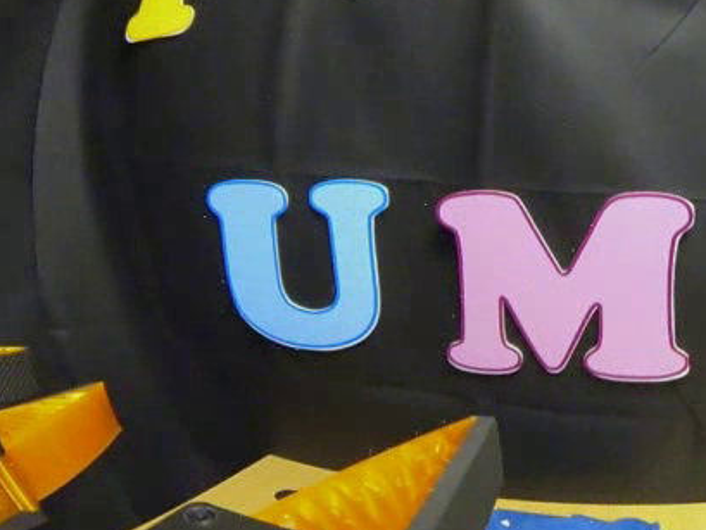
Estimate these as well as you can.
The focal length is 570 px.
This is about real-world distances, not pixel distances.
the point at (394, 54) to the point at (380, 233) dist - 31 cm
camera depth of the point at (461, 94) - 75 cm
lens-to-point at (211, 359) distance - 107 cm
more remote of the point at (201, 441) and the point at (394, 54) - the point at (201, 441)
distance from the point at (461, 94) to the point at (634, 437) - 65 cm
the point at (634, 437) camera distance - 75 cm
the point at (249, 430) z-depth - 109 cm
